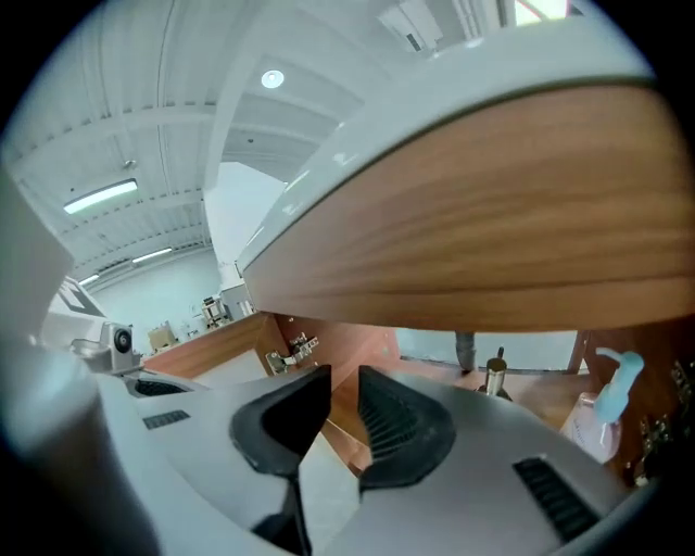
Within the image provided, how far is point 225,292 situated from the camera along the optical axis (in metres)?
0.739

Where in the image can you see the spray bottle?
(595, 419)

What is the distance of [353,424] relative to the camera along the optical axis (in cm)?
26.4

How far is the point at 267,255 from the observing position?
6.13 inches

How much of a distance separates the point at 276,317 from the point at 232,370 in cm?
11.7

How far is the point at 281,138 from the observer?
4826mm

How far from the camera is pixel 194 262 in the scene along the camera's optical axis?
402.8cm

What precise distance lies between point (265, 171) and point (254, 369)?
8695mm

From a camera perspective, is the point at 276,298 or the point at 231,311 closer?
the point at 276,298

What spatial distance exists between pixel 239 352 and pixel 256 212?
4.080 meters

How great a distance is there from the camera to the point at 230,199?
287.5 cm

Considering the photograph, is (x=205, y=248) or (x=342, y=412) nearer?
(x=342, y=412)

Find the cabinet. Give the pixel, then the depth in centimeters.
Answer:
(424, 367), 34.2 centimeters

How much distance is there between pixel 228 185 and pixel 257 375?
432.6 cm

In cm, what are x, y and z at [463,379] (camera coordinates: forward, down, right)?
(26.5, 19.0, 23.5)

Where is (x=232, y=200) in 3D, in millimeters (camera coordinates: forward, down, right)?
(2919, -1859, -2483)

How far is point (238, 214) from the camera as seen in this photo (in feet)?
9.825

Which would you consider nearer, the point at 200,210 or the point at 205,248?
the point at 200,210

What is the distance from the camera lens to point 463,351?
0.733 feet
